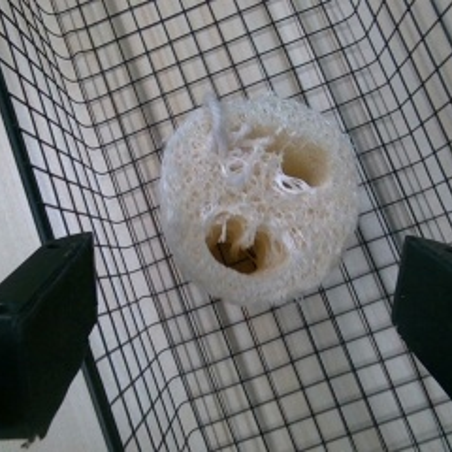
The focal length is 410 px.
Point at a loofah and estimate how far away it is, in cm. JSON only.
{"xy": [258, 183], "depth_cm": 11.8}
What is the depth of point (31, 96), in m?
0.216
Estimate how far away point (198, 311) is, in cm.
19.9
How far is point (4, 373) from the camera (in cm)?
6.4
